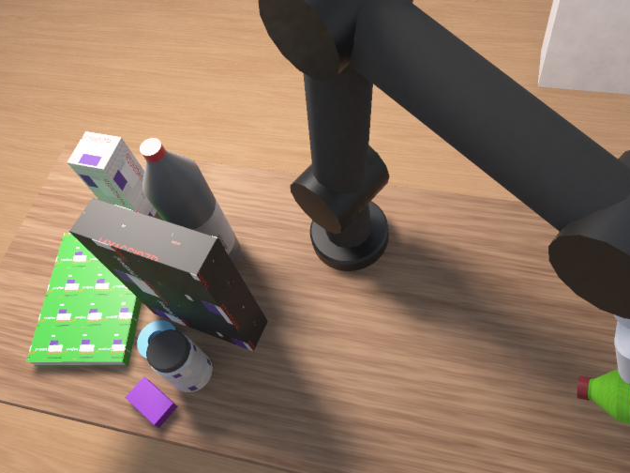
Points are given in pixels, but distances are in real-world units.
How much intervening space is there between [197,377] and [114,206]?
298mm

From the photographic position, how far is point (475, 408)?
869mm

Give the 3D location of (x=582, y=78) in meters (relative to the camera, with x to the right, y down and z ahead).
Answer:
(0.869, -0.513, 1.865)

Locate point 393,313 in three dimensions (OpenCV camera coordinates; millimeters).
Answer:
(130, 128, 963)

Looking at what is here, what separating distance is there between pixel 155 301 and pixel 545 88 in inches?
61.33

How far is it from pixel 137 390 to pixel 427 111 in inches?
26.41

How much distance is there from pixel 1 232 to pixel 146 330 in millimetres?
1257

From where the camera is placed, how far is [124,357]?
3.200 ft

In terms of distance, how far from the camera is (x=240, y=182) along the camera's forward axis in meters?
1.143

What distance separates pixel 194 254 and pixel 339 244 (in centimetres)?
32.3

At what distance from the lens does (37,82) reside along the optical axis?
2324 millimetres

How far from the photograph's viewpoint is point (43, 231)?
1.155 m

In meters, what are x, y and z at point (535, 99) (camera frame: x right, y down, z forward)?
(0.196, -0.122, 0.511)

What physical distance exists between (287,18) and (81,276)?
0.706m

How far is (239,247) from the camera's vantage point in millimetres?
1061

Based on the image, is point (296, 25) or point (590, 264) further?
point (296, 25)

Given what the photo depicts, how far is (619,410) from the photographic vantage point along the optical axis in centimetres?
69.6

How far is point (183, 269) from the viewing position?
2.375 feet

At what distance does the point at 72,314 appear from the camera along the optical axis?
40.38 inches
